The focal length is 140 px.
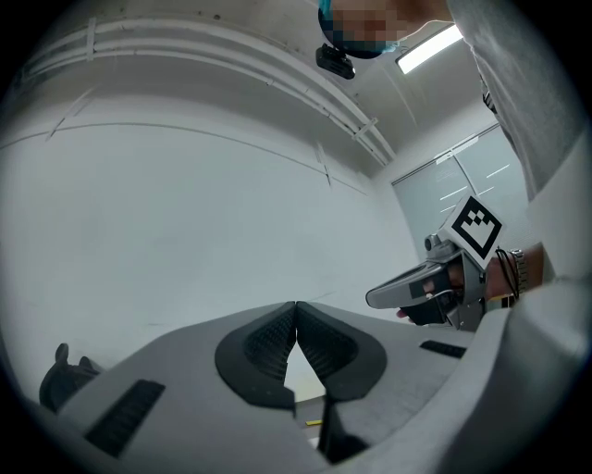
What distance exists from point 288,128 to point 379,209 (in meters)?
1.624

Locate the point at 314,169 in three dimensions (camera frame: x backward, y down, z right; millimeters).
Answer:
(-1181, -599, 182)

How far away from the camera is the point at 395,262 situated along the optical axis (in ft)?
5.352

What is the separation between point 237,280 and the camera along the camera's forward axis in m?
0.571

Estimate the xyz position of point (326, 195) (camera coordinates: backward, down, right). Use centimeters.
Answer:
(-114.4, -34.4, 27.4)

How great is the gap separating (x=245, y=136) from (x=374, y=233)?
157.7 centimetres

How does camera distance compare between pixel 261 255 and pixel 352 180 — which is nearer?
pixel 261 255

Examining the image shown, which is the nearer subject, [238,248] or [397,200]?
[238,248]

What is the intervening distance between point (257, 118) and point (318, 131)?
943mm

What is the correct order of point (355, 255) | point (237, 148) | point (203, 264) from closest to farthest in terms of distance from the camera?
1. point (203, 264)
2. point (237, 148)
3. point (355, 255)

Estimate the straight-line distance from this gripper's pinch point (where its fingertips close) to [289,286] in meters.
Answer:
0.630

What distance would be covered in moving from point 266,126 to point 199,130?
0.604 metres

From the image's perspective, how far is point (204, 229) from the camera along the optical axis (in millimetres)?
554

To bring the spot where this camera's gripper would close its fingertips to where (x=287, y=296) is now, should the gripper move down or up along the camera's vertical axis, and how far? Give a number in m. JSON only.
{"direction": "down", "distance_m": 0.255}

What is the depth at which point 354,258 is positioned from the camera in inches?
43.30

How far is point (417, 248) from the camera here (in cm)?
150.2

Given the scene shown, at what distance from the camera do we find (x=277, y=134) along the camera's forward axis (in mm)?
1072

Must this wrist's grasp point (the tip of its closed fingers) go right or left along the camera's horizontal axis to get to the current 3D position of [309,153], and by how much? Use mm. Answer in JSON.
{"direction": "right", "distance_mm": 145}

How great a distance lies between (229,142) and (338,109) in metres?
1.071

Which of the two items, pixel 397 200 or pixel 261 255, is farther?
pixel 397 200

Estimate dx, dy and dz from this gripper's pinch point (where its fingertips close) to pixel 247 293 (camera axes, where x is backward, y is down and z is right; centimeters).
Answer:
(-46.5, 20.3, -21.3)

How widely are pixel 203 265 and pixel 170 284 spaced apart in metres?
0.150

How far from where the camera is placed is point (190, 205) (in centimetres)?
54.0

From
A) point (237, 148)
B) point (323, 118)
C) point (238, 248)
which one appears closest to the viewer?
point (238, 248)

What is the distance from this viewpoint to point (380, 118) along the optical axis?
5.423ft

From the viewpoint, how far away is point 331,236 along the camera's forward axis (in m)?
1.011

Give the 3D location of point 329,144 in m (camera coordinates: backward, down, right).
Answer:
(-1.624, -1.210, 0.475)
